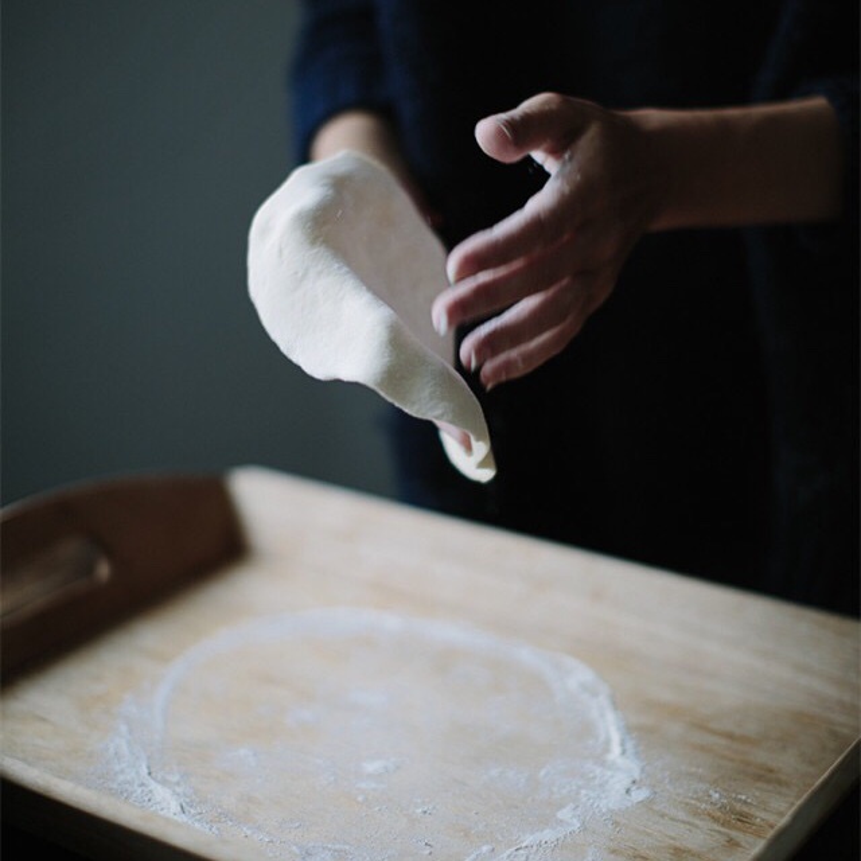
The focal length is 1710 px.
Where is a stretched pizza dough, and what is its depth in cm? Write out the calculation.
Pixel: (363, 293)
Opposite edges: (288, 178), (482, 479)
Apparent size = sqrt((482 - 288)**2 + (479 - 178)**2) = 358 px
Real size ~ 18.0 cm
Depth = focal length * real size / apparent size = 1710 * 18.0 / 358 = 86.0 cm
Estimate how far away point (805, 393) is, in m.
1.098
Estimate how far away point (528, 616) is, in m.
1.071
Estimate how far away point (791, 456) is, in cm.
111.3
